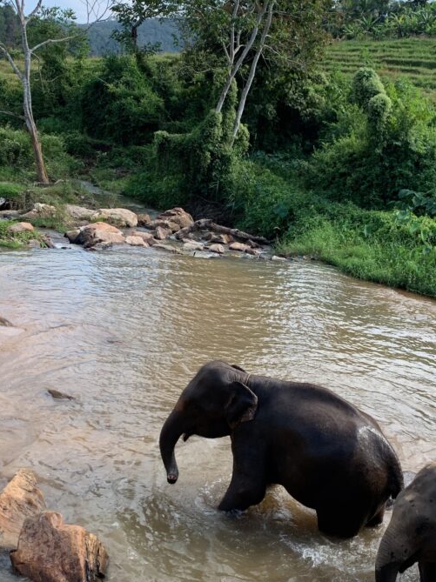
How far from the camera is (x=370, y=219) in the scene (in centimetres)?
2170

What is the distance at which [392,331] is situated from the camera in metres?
12.4

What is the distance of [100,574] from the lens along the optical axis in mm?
4659

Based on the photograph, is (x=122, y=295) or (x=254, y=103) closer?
(x=122, y=295)

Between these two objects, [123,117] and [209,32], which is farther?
[123,117]

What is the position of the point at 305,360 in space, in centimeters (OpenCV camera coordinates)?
(136, 108, 1019)

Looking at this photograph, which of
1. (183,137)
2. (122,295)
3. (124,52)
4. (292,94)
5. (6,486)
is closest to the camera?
(6,486)

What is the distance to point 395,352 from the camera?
1099 cm

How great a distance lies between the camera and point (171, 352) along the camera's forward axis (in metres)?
10.1

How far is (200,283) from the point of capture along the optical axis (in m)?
15.7

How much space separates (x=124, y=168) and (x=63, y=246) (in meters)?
15.9

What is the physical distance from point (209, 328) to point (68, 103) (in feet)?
108

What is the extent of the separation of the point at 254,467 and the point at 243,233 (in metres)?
17.7

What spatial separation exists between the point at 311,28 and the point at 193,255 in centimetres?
1316

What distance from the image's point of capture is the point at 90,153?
3617cm

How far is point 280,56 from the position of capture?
27.8 metres

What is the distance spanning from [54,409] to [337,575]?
13.1 ft

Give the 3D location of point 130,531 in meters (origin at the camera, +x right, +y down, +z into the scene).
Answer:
(-0.71, 1.95, 5.33)

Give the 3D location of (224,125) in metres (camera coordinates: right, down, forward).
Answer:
(0.31, -6.87, 28.32)

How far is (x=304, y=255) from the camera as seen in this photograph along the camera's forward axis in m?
20.5

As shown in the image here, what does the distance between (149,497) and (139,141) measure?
107 feet

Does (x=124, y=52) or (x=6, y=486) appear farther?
(x=124, y=52)

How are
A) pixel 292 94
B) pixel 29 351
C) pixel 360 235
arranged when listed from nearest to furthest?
pixel 29 351 < pixel 360 235 < pixel 292 94
